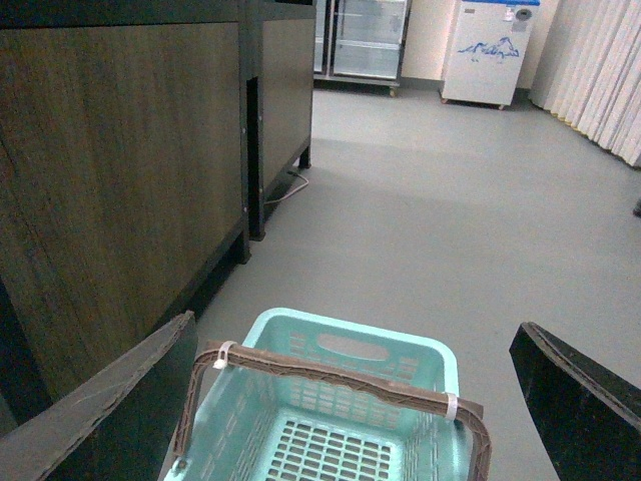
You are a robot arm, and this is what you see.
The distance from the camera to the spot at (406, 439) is 633 millimetres.
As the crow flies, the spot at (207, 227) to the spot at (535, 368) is 803 millimetres.
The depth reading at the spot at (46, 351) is 446 millimetres.
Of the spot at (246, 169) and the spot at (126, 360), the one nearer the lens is the spot at (126, 360).
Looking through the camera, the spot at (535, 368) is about 91 millimetres away.
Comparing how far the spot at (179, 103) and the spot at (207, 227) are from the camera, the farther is the spot at (207, 227).
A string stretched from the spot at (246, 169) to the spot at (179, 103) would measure 344 millimetres.
